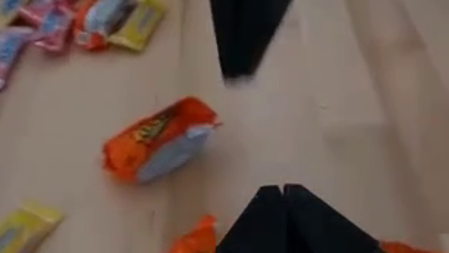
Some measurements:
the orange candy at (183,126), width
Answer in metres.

0.032 m or so.

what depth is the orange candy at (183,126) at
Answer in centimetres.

The orange candy at (183,126) sits about 26.4 cm away.

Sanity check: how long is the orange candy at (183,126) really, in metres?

around 0.066 m

